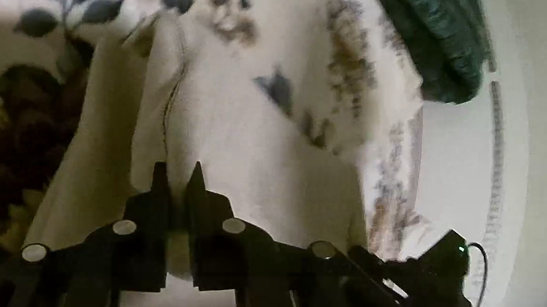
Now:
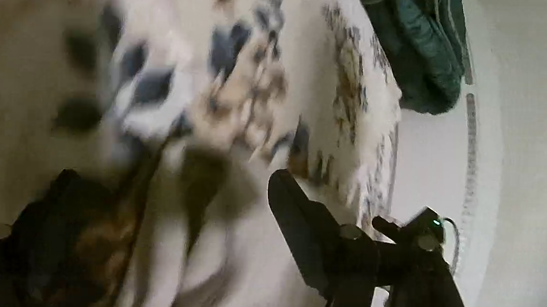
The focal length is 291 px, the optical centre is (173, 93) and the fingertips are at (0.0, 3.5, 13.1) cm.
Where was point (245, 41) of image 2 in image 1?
out of view
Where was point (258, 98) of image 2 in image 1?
[219, 36]
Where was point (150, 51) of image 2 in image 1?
out of view
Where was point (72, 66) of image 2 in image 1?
out of view
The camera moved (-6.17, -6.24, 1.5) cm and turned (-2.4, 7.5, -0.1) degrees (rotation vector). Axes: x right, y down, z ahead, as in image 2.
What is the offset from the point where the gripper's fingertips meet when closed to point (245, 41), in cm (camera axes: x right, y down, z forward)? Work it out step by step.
In image 1: out of view, so can't triangulate
Depth ≈ 22.6 cm
Right of the camera ≈ 5.8 cm
Down from the camera ≈ -4.1 cm
Offset = (right, down, depth) - fingertips = (5.8, -4.1, 22.6) - (0.0, 3.5, 13.1) = (5.8, -7.6, 9.5) cm
Would closing now pinch that exact spot? no
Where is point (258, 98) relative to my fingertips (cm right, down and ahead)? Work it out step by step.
In image 1: (219, 36)
Lens distortion: small
Without the rotation = (219, 36) rotated by (2.4, -7.5, 0.1) degrees = (181, 24)
Shift in x = 181 - 258 = -77 px
Pixels from centre = 181 - 173 = 8 px
Depth = (focal length · move right - pixels from centre · move ahead) / shift = (291 · (-6.17) - 8 · 1.5) / (-77) = (-1795.47 - 12) / (-77) = -1807.47 / (-77) = 23.5 cm
Right of the camera ≈ 7.1 cm
Down from the camera ≈ 0.4 cm
Offset = (right, down, depth) - fingertips = (7.1, 0.4, 23.5) - (0.0, 3.5, 13.1) = (7.1, -3.1, 10.4) cm
Would closing now pinch that exact spot? no
